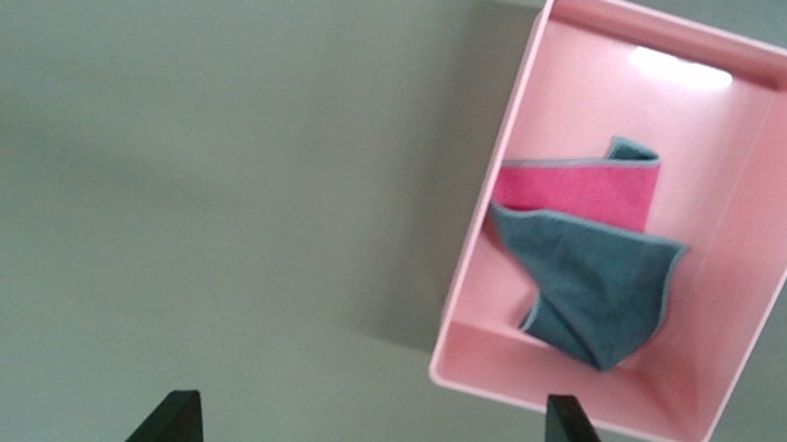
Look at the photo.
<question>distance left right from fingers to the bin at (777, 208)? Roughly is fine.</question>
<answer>30 cm to the right</answer>
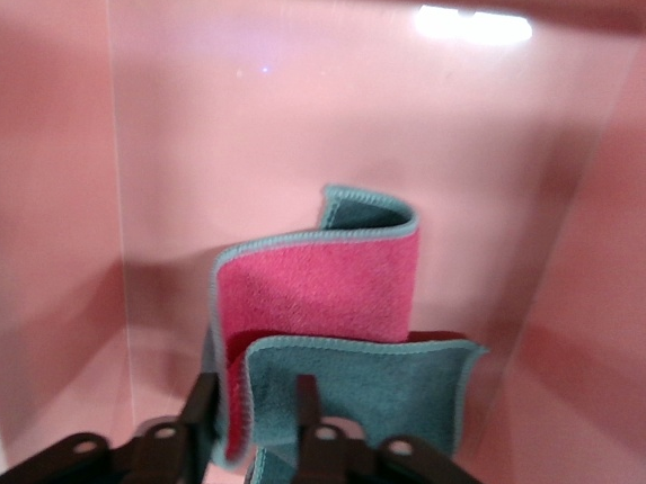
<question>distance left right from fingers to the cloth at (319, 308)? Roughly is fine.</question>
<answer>3 cm to the right</answer>
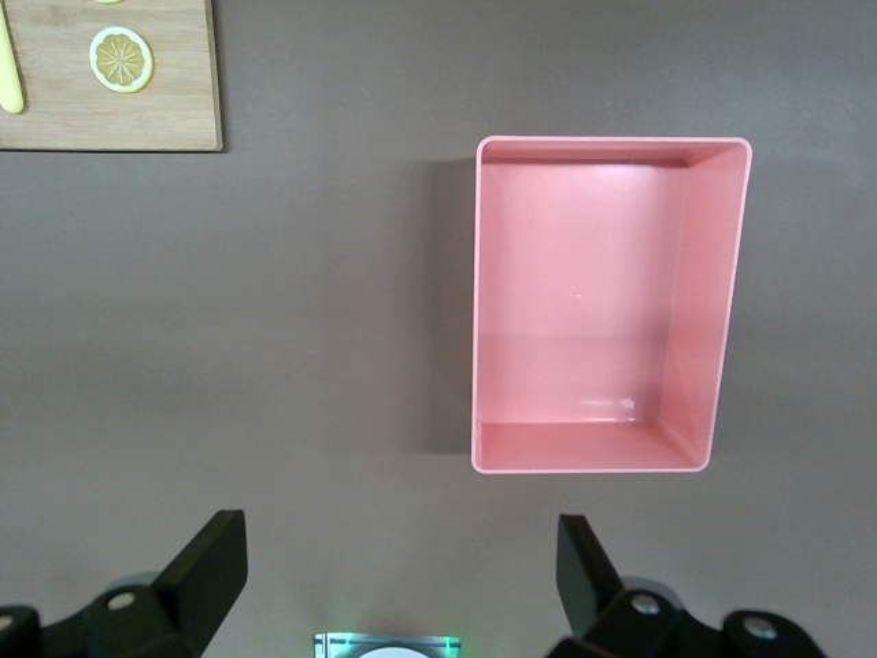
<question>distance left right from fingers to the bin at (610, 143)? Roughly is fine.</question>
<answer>17 cm to the right</answer>
